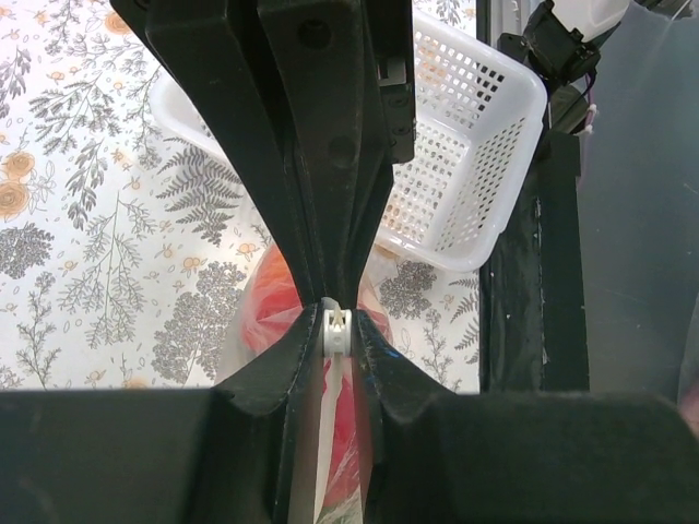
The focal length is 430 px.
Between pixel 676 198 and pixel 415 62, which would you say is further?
pixel 676 198

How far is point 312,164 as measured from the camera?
0.125 metres

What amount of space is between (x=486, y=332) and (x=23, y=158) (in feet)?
1.784

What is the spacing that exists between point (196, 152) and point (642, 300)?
22.36 inches

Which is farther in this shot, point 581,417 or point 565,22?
point 565,22

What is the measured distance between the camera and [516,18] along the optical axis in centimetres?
64.1

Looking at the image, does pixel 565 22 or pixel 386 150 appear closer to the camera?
pixel 386 150

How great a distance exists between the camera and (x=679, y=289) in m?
0.536

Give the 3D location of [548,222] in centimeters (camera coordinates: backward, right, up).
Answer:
(-53.6, 26.1, 5.5)

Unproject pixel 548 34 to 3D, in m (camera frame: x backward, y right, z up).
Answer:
(-0.471, 0.232, 0.258)

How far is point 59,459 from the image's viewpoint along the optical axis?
30 mm

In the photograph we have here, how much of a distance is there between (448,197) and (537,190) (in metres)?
0.124

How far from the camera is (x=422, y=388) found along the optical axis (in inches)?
3.15

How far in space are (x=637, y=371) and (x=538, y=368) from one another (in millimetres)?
126

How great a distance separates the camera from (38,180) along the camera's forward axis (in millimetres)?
454

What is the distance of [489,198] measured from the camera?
1.418 feet

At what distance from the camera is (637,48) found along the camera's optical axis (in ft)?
2.150

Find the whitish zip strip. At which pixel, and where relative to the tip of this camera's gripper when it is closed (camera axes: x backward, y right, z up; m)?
(336, 328), offset (0.011, 0.000, -0.002)
